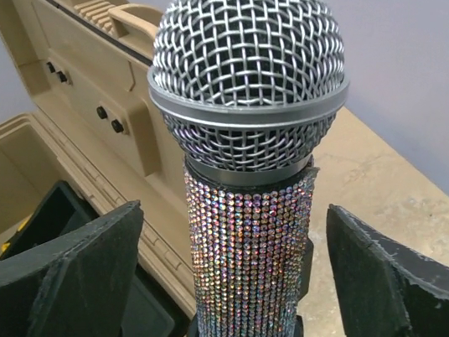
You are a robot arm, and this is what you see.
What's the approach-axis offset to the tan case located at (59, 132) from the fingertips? 27.0 cm
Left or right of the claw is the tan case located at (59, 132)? left
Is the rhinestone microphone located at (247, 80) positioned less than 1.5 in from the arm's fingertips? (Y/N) N
